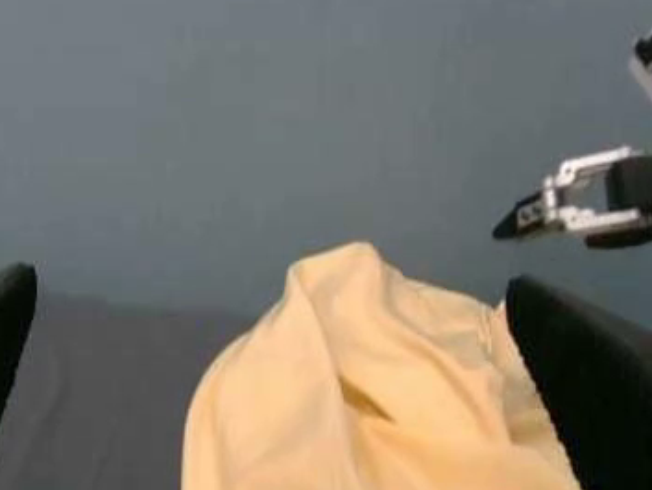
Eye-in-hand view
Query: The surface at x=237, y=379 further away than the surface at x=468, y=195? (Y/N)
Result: N.
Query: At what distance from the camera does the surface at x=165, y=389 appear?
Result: About 22.8 inches.
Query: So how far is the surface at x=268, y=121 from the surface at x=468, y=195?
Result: About 10.1 inches.
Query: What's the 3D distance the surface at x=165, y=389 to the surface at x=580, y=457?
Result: About 20.3 inches.
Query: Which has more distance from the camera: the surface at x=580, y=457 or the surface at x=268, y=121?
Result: The surface at x=268, y=121.
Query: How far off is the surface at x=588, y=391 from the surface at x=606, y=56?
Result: About 28.6 inches.
